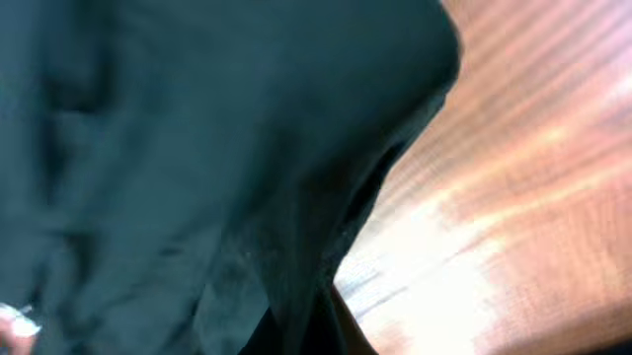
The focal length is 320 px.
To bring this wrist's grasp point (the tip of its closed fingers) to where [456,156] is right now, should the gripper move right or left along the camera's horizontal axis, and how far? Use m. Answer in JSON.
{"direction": "right", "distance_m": 0.068}

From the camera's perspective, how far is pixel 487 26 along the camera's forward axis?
12.6 centimetres

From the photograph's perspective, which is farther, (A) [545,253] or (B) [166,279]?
(B) [166,279]

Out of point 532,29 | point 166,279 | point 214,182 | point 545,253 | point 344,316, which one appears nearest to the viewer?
point 344,316

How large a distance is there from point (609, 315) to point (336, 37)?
194 millimetres

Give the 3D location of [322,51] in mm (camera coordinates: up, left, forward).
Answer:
(57, -4, 146)

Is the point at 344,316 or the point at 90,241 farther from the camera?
the point at 90,241

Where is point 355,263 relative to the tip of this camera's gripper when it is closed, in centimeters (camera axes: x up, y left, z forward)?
(-1.8, -2.6, 10.1)

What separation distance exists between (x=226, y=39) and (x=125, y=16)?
0.06 m

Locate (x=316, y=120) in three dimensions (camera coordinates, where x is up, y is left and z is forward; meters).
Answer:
(0.028, -0.002, 0.162)

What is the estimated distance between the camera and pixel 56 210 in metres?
0.25

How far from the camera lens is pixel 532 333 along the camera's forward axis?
18.0cm

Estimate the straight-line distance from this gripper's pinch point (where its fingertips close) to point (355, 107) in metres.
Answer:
0.09

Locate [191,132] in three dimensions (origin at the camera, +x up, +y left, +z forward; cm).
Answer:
(2.5, 7.1, 18.5)

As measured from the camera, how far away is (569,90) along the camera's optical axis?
127 millimetres

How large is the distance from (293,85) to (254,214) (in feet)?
0.27

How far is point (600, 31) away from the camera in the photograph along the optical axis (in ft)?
0.38

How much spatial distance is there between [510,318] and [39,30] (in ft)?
1.01

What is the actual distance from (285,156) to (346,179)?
0.04 metres

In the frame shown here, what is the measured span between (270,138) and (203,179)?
2.18 inches

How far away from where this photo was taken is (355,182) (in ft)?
0.54

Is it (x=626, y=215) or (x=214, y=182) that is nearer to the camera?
(x=626, y=215)

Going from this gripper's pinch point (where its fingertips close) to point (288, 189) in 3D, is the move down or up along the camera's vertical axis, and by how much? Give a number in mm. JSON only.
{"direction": "up", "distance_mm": 27}

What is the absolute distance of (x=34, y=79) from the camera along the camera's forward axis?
195 mm

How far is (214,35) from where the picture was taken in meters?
0.15

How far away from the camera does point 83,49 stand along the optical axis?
17.7 centimetres

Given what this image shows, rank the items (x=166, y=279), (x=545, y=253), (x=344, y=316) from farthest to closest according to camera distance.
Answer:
1. (x=166, y=279)
2. (x=545, y=253)
3. (x=344, y=316)
